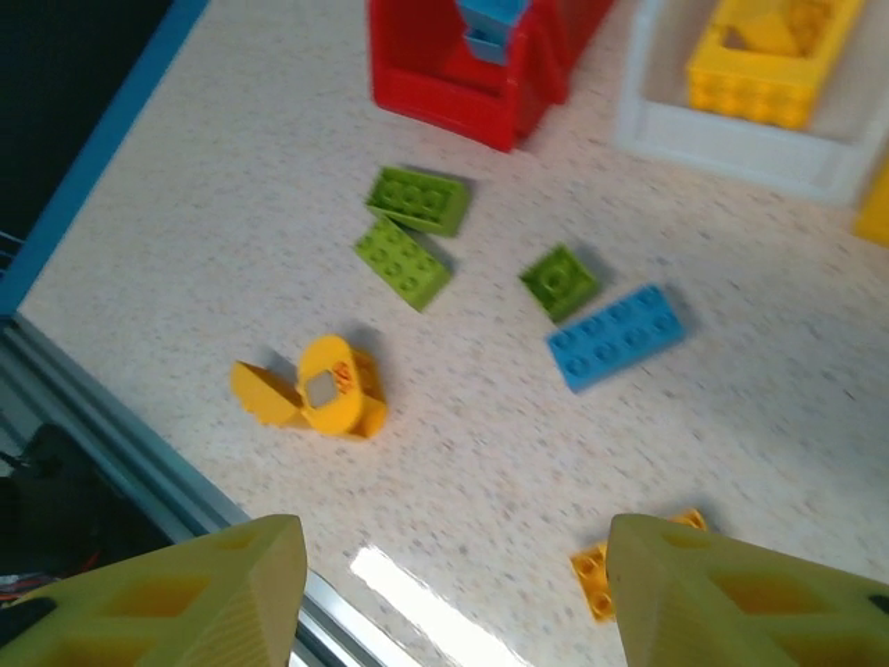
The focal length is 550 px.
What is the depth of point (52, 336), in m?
0.492
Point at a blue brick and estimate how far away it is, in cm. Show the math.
Position in the image: (641, 325)
Opposite edges: (558, 367), (671, 309)
Apparent span = √((671 - 558)² + (367 - 309)²) = 127 px
Real span ≈ 6.3 cm
Distance from the camera = focal length · real span / apparent span = 550 · 6.3 / 127 = 27.3 cm
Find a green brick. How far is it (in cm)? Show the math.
Position in the image: (411, 271)
Opposite edges: (385, 281), (418, 244)
Apparent span = √((418 - 385)² + (281 - 244)²) = 50 px
Real span ≈ 3.0 cm
Distance from the camera = focal length · real span / apparent span = 550 · 3.0 / 50 = 33.0 cm
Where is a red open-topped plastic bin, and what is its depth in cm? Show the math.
Position in the image: (427, 77)
Opposite edges: (372, 75), (568, 75)
Apparent span = 568 - 372 = 196 px
Real span ≈ 12.9 cm
Distance from the camera = focal length · real span / apparent span = 550 · 12.9 / 196 = 36.2 cm
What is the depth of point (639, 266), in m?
0.304
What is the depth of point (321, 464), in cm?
34.5
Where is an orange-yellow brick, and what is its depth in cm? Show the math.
Position in the image: (748, 79)
Opposite edges: (702, 37), (833, 66)
Apparent span = √((833 - 702)² + (66 - 37)²) = 134 px
Real span ≈ 6.5 cm
Distance from the camera = focal length · real span / apparent span = 550 · 6.5 / 134 = 26.7 cm
